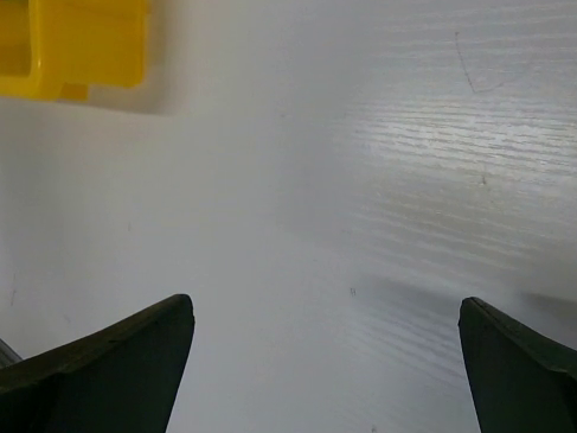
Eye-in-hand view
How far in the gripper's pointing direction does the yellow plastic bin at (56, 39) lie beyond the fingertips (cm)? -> about 14.4 cm
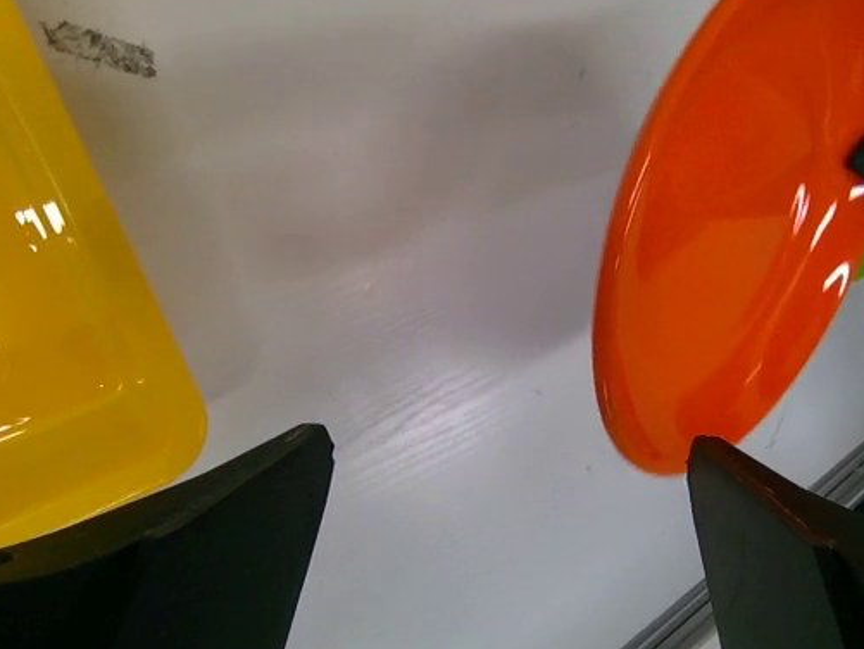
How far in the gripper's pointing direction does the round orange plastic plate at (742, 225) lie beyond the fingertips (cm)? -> about 8.5 cm
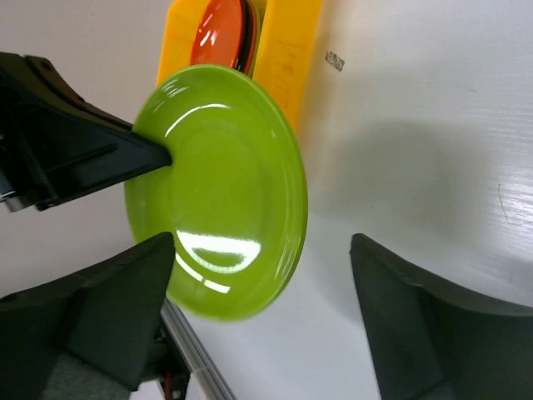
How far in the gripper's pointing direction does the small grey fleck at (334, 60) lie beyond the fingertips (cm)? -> about 21.0 cm
